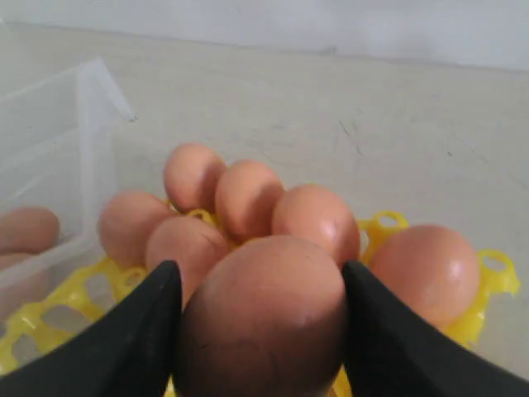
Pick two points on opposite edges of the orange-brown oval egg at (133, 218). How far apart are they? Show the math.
Physical span ≈ 4.2 cm
Opposite edges: (110, 257), (149, 194)
Span in the image = sqrt((149 - 110)^2 + (257 - 194)^2) = 74 px
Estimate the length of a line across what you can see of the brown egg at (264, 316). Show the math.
Physical span ≈ 3.9 cm
Opposite edges: (183, 316), (346, 316)
Span in the image = 346 - 183 = 163 px
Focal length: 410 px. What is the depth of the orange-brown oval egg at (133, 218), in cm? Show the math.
Distance from the camera = focal length * physical span / span in the image = 410 * 4.2 / 74 = 23.3 cm
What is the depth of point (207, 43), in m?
0.535
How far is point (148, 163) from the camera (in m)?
0.381
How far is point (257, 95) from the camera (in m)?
0.419
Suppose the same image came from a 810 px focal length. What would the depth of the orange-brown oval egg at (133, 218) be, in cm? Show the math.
Distance from the camera = focal length * physical span / span in the image = 810 * 4.2 / 74 = 46.0 cm
